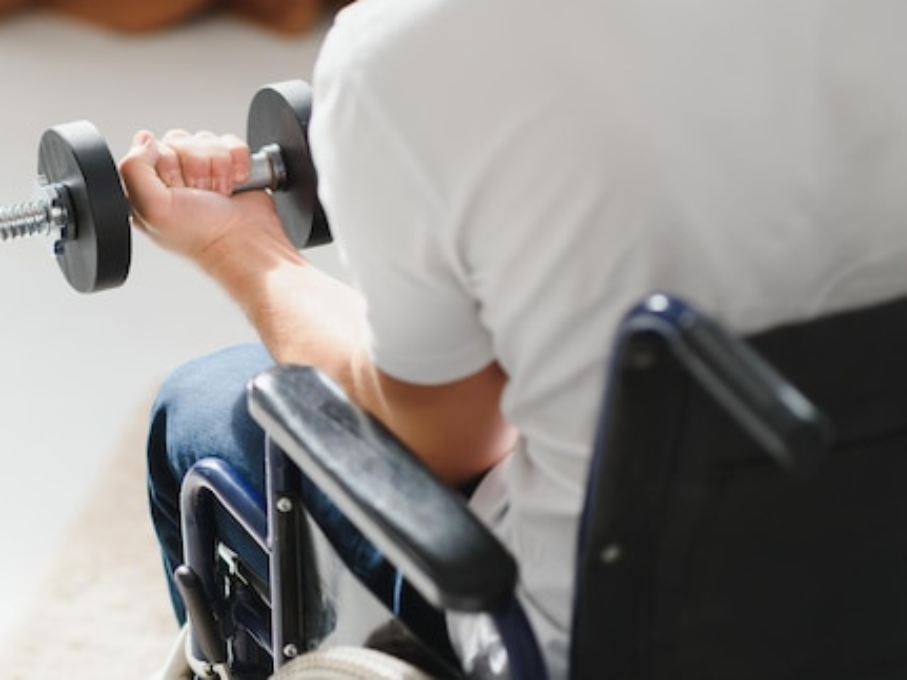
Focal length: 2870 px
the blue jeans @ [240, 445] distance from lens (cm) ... 220.8
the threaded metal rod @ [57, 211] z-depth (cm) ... 233.1
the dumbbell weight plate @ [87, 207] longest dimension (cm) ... 13.4
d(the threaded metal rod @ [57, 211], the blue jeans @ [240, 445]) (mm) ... 265
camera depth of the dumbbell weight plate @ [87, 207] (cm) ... 228.9
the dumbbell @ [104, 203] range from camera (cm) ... 228.5
